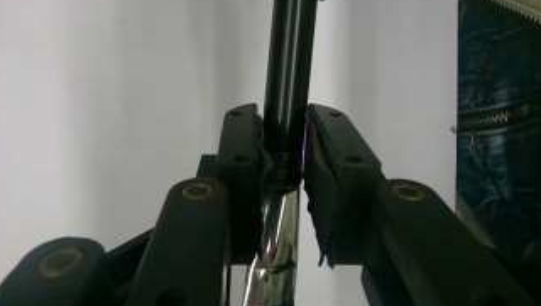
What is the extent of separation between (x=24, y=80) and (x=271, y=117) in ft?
0.49

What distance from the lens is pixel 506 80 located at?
0.22m

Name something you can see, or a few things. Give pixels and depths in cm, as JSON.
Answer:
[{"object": "slim brush", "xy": [288, 49], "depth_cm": 9.1}]

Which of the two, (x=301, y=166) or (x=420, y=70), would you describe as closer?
(x=301, y=166)

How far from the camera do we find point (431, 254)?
0.06m

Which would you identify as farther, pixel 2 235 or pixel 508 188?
pixel 508 188

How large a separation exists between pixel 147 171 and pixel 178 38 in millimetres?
68

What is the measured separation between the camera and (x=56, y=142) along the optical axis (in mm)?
180

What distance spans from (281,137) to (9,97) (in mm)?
159

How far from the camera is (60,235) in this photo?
18.3cm

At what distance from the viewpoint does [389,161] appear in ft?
0.60

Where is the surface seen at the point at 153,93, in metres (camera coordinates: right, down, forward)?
(-0.058, -0.029, 0.179)

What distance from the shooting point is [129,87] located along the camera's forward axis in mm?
179

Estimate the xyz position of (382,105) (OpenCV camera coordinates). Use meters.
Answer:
(0.054, -0.023, 0.180)

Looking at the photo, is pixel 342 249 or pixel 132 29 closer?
pixel 342 249

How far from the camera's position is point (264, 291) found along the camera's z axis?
0.09 meters

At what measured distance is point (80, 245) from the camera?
59mm
